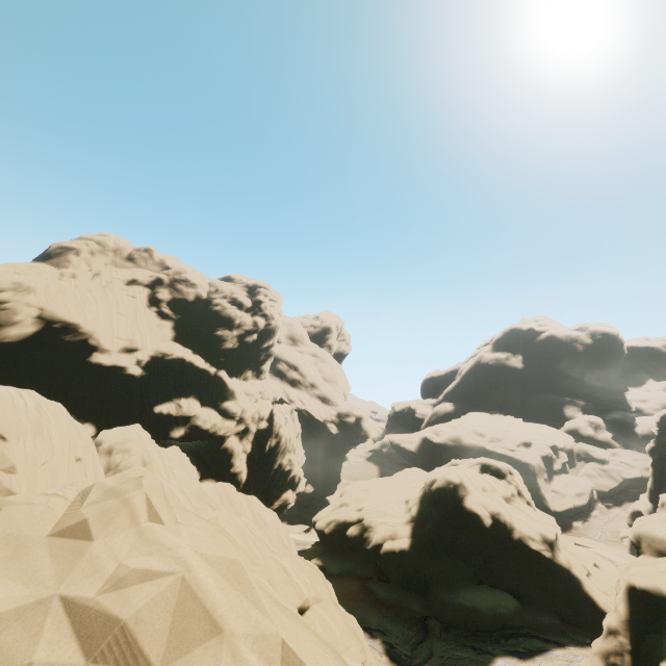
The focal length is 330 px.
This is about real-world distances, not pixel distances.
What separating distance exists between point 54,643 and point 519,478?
145 ft

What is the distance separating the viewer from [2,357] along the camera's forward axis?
99.7 feet

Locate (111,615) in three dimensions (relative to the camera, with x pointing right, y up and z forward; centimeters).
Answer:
(-208, -266, 313)

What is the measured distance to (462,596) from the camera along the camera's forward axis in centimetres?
2809

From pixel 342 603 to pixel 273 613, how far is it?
111ft

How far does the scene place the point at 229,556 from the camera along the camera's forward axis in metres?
3.97

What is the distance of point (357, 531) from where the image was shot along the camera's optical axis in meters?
34.6

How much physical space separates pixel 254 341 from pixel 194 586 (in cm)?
4760

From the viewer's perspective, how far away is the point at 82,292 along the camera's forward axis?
38281 millimetres

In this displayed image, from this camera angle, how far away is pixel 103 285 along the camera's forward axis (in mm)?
42438

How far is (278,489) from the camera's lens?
4731cm

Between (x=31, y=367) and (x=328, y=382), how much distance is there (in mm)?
52891

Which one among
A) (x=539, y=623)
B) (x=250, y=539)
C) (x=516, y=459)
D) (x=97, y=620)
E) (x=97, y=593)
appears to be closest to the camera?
(x=97, y=620)

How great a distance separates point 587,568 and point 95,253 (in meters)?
68.3

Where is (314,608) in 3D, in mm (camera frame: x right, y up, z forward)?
(-786, -11882, 14375)

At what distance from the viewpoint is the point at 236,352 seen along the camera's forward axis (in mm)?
48250

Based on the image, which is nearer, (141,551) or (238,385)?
(141,551)

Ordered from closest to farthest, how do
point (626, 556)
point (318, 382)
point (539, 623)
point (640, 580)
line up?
point (640, 580) → point (539, 623) → point (626, 556) → point (318, 382)

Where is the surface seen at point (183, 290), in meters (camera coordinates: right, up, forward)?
(-22.11, 6.24, 49.31)

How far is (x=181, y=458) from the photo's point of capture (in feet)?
112

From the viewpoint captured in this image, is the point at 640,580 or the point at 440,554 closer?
the point at 640,580

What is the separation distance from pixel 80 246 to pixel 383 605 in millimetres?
53920

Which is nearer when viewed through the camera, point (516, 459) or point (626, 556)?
point (626, 556)
